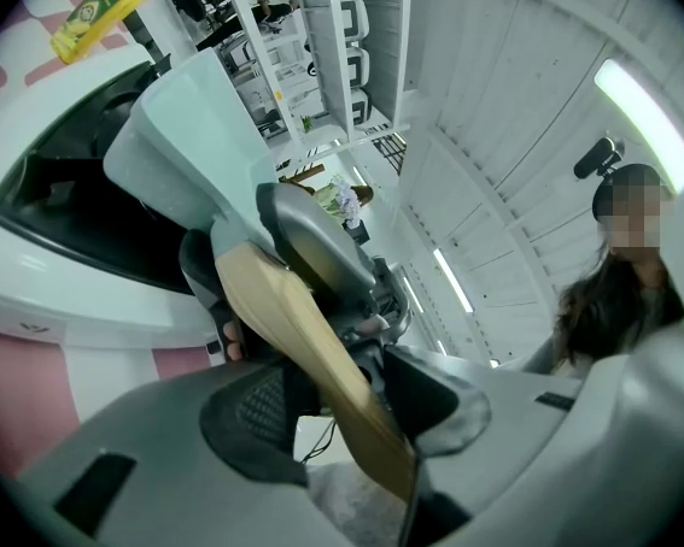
What's the camera's distance to pixel (473, 140) in metres?
1.48
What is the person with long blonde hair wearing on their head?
The hair is dark, not blonde; a dark cap or hat.
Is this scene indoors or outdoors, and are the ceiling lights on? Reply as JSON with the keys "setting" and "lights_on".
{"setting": "indoors", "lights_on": true}
Which is at a greater distance from the camera, pixel (243, 266) or pixel (501, 183)?
pixel (501, 183)
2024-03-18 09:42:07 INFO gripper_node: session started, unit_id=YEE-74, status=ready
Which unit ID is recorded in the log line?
The unit ID recorded is YEE-74.
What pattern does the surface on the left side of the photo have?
It has a pattern of pink and white blocks, like large checks.
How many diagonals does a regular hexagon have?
A regular hexagon has nine diagonals.
Hey, which is nearer the camera, pixel (452, 223) or the wooden handle near (308, 348)?
wooden handle near (308, 348)
I'd like the distance from the camera to pixel (416, 153). Answer in metres.
2.38
